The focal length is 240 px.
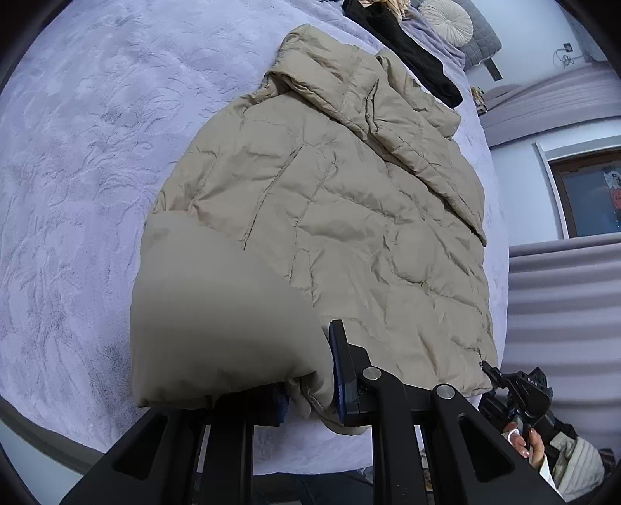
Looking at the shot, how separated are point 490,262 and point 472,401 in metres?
0.411

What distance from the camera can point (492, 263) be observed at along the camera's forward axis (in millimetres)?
536

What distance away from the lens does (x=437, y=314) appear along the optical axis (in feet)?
0.852

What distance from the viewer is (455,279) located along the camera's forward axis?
0.309 m

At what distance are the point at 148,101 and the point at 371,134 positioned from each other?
260 millimetres

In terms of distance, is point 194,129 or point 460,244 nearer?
point 194,129

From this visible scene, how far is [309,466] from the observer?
0.174 meters

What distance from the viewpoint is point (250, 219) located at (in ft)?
0.554

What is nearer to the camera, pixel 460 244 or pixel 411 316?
pixel 411 316

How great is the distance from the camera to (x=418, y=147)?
299 mm

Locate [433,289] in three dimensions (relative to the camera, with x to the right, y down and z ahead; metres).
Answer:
(0.155, 0.029, 0.279)

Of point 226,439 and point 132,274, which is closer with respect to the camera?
point 226,439

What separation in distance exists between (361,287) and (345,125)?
19.1 cm

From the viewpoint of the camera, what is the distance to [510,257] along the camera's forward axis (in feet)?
3.041

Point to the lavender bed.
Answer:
[78, 155]

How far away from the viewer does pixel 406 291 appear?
233 millimetres

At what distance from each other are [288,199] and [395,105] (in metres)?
0.256

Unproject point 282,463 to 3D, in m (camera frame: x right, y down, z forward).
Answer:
(-0.026, 0.173, 0.158)
